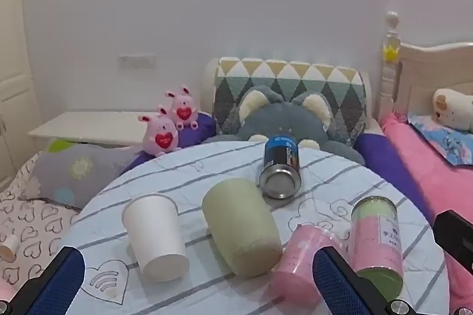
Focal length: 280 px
[request] If the camera turned toward the white paper cup and badly overshot, from which edge of the view would the white paper cup leave, left or right?
[reply] Right
[request] Would you need to add to the white paper cup's x-coordinate to reach the centre's x?
[reply] Yes
